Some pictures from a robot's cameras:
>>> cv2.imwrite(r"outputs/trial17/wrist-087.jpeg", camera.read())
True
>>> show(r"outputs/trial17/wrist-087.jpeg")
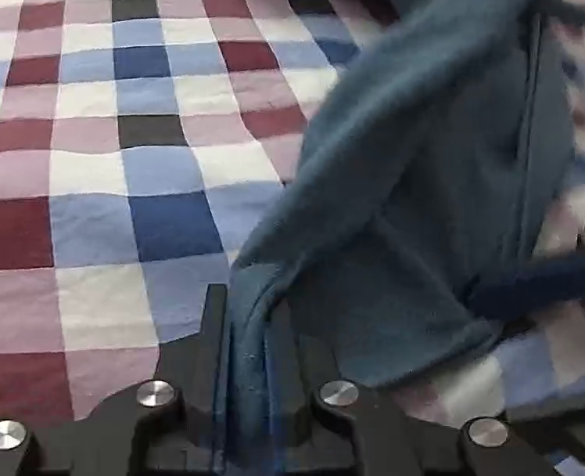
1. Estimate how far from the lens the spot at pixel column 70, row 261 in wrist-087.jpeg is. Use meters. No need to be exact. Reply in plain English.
Estimated at 0.13 m.
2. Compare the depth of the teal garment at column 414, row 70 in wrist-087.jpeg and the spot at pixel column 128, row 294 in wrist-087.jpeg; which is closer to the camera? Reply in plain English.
The spot at pixel column 128, row 294 in wrist-087.jpeg is nearer the lens.
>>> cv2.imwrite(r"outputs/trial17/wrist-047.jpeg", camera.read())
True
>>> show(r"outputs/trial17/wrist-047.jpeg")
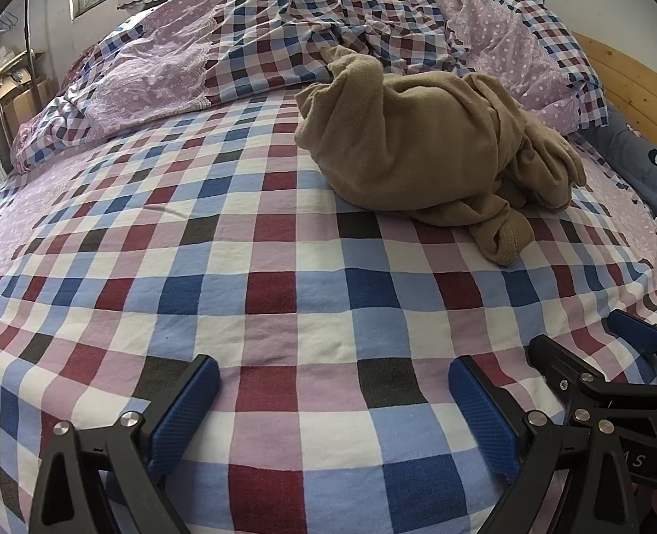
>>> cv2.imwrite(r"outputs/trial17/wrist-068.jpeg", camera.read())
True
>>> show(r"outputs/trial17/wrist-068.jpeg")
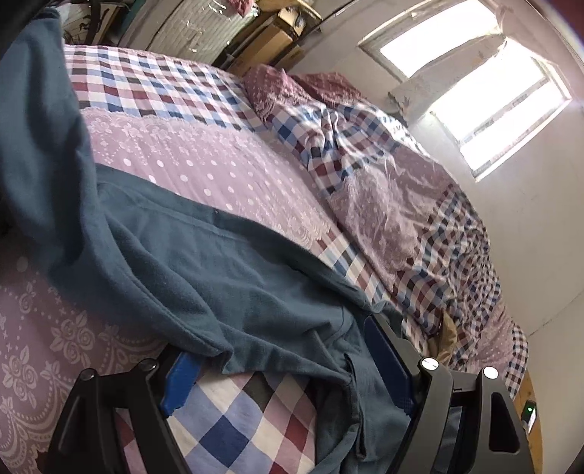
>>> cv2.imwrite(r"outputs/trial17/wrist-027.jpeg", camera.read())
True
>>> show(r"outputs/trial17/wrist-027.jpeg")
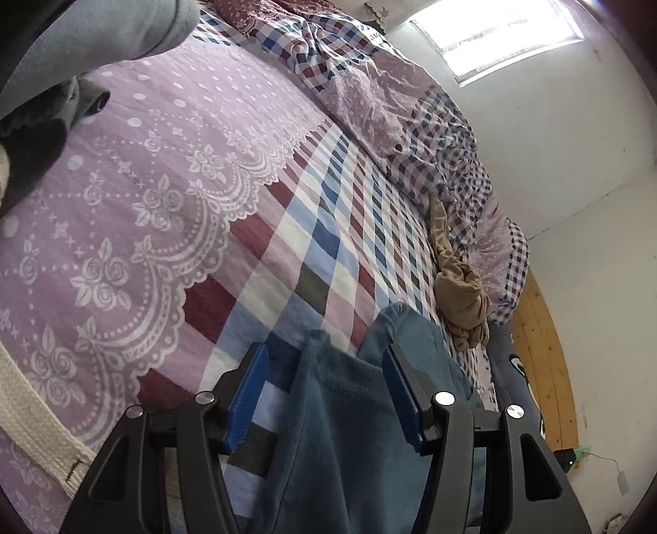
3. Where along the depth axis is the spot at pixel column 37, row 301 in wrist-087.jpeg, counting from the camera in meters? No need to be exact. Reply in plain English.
It's 0.12 m away.
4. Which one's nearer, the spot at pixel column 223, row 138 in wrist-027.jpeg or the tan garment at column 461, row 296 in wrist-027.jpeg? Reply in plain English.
The spot at pixel column 223, row 138 in wrist-027.jpeg is in front.
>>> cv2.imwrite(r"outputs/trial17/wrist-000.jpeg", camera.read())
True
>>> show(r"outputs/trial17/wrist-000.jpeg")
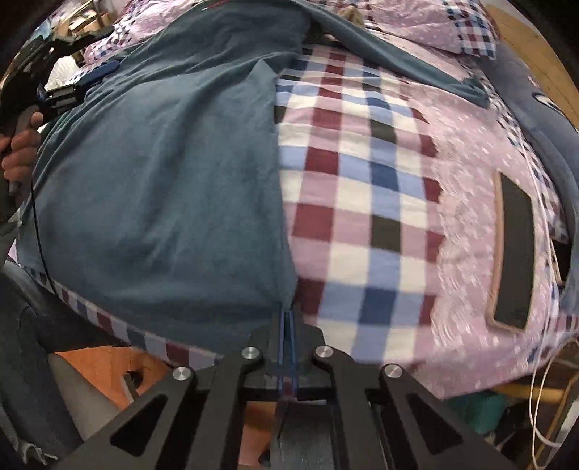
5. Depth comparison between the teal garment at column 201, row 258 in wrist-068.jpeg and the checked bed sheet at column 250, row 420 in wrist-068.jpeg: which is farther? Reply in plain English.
The teal garment is further.
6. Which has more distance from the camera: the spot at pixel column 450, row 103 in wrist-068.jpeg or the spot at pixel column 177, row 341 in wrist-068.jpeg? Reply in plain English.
It would be the spot at pixel column 450, row 103 in wrist-068.jpeg.
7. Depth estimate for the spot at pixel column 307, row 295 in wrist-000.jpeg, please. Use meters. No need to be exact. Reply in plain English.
Roughly 0.13 m from the viewpoint.
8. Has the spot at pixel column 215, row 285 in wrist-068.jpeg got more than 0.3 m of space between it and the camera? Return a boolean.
false
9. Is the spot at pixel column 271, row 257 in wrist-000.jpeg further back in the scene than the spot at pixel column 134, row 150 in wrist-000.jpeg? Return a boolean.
false
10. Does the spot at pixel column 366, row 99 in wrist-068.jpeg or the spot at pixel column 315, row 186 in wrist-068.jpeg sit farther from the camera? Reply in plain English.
That would be the spot at pixel column 366, row 99 in wrist-068.jpeg.
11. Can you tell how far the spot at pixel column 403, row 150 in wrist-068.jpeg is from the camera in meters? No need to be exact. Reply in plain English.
It's about 0.63 m away.
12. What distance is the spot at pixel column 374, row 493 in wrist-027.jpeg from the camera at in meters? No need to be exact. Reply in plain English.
I'd say 0.11 m.
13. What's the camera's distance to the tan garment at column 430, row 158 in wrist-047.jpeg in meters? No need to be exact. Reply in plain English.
I'd say 0.14 m.
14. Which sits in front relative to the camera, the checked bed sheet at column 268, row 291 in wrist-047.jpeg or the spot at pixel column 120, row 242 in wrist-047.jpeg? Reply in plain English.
It's the checked bed sheet at column 268, row 291 in wrist-047.jpeg.
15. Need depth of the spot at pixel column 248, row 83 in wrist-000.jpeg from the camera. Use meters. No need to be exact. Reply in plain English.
The spot at pixel column 248, row 83 in wrist-000.jpeg sits about 0.18 m away.
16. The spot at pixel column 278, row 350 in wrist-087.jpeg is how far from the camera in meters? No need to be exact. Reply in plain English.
Somewhere near 0.10 m.
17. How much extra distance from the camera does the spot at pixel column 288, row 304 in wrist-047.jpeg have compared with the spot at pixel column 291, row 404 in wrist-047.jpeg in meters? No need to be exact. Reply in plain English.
0.03 m, approximately.
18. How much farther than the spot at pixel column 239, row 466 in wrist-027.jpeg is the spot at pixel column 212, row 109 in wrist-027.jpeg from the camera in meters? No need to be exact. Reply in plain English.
by 0.05 m
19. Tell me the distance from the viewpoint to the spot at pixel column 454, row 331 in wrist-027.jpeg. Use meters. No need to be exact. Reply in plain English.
Roughly 0.44 m.
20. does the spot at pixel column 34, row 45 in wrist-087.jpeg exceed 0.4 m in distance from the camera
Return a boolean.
false
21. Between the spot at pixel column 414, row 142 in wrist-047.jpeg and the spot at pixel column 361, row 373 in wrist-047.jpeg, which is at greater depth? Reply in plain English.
The spot at pixel column 414, row 142 in wrist-047.jpeg, by depth.
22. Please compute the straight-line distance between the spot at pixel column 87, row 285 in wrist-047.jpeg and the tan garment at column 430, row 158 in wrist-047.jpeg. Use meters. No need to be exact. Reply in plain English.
~0.22 m
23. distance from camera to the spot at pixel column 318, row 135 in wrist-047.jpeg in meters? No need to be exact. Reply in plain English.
Maybe 0.14 m.
